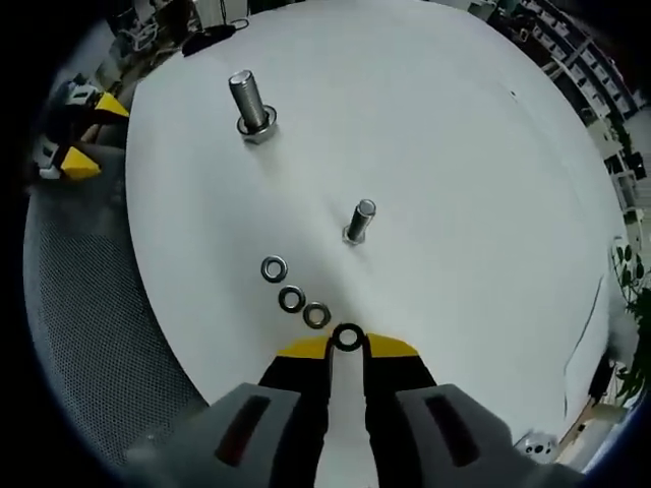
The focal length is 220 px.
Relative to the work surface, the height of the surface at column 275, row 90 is 0 in.
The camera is 6 in above the work surface.
